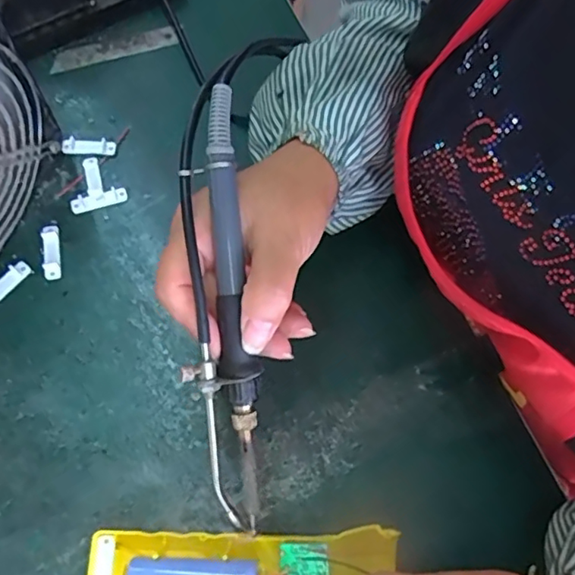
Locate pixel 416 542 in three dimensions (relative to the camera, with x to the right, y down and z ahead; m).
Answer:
(0.073, 0.143, 0.317)

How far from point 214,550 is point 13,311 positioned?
191mm

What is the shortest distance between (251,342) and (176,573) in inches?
5.04

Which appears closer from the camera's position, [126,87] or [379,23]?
[379,23]

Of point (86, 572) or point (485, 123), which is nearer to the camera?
point (485, 123)

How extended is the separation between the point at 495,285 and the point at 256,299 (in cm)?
11.8

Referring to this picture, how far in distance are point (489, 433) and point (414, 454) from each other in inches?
1.90

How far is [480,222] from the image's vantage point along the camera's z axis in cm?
27.6

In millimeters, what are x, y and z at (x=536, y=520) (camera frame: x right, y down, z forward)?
(141, 131, 319)

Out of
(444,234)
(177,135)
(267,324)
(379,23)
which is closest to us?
(267,324)

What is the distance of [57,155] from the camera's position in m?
0.389

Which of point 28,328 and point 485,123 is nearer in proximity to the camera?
point 485,123

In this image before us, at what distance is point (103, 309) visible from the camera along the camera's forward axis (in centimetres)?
35.8

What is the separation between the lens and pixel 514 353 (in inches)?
10.56

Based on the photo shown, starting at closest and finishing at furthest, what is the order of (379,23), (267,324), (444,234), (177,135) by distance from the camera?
(267,324) → (444,234) → (379,23) → (177,135)

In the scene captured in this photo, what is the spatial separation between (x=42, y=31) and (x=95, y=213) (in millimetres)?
155

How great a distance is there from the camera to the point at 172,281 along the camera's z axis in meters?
0.256

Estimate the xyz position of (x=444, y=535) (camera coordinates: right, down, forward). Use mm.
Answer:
(88, 140, 319)

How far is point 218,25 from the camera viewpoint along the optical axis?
593 millimetres

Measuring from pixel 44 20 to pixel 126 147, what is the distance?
4.66 inches

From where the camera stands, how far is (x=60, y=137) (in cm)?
38.8

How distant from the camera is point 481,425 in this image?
0.346m

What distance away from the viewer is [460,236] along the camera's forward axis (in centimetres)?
29.0
